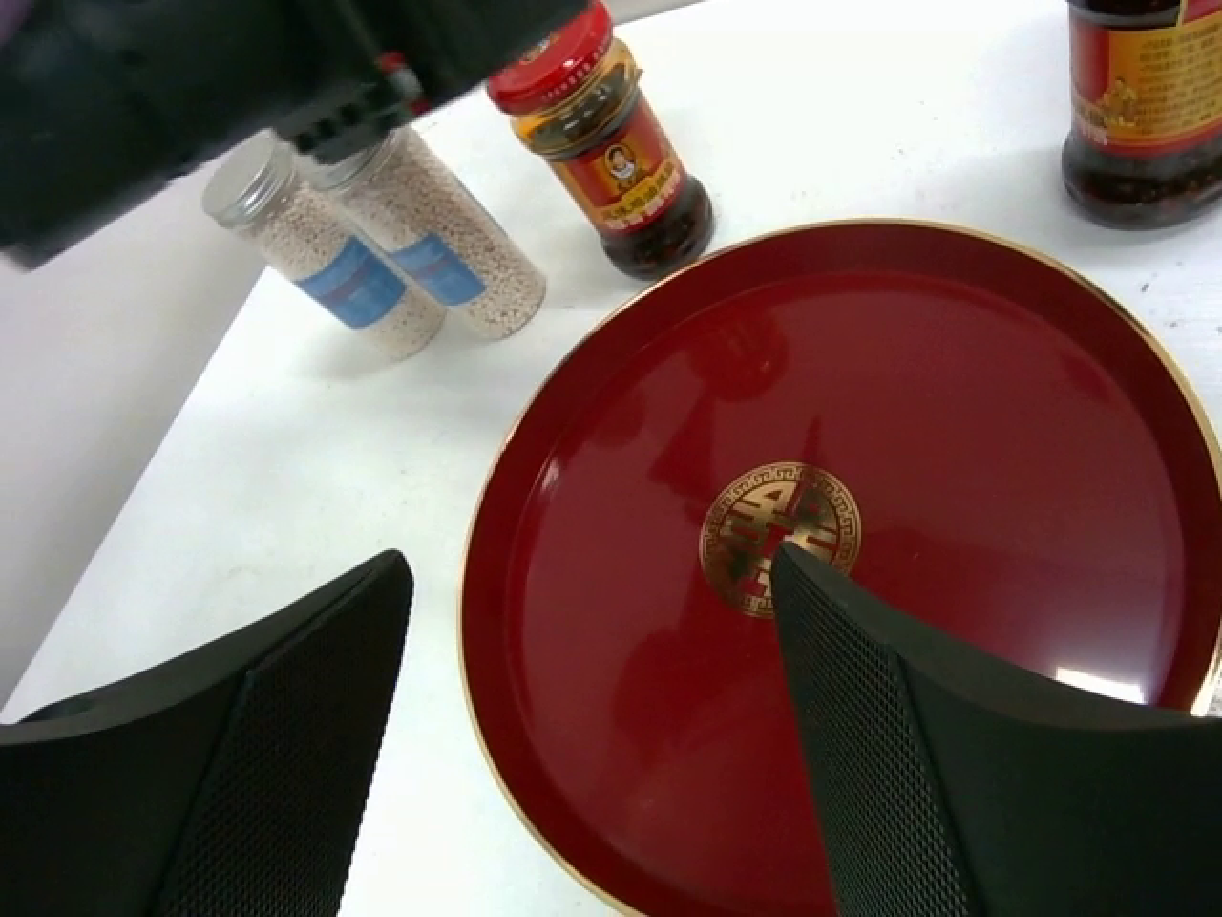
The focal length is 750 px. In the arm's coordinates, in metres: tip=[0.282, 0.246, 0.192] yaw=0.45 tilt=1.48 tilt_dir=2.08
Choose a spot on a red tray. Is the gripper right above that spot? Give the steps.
Red tray: pixel (919, 402)
Going straight down, the gripper lands at: (832, 744)
Offset right in the image ≈ 0.061 m
Offset up in the image ≈ 0.131 m
Image right, in the arm's axes = (cos(yaw), sin(yaw)) = (cos(0.45), sin(0.45)) = (0.900, 0.435)
Image up, in the arm's axes = (-sin(yaw), cos(yaw)) = (-0.435, 0.900)
Move = offset right * image right + offset up * image up = 0.061 * (0.900, 0.435) + 0.131 * (-0.435, 0.900) = (-0.002, 0.144) m
Goal = tip + move = (0.282, 0.246) + (-0.002, 0.144) = (0.280, 0.390) m
Distance to move = sqrt((-0.002)^2 + 0.144^2) = 0.144 m
Lined up (within 0.02 m)? 0.144 >= 0.02, so no
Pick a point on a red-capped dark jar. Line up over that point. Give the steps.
Red-capped dark jar: pixel (575, 100)
Going straight down, the gripper lands at: (832, 744)
Offset right in the image ≈ -0.035 m
Offset up in the image ≈ 0.256 m
Image right, in the arm's axes = (cos(yaw), sin(yaw)) = (cos(0.45), sin(0.45)) = (0.900, 0.435)
Image up, in the arm's axes = (-sin(yaw), cos(yaw)) = (-0.435, 0.900)
Move = offset right * image right + offset up * image up = -0.035 * (0.900, 0.435) + 0.256 * (-0.435, 0.900) = (-0.143, 0.215) m
Goal = tip + move = (0.282, 0.246) + (-0.143, 0.215) = (0.139, 0.461) m
Distance to move = sqrt((-0.143)^2 + 0.215^2) = 0.258 m
Lined up to begin with (within 0.02 m)? 0.258 >= 0.02, so no
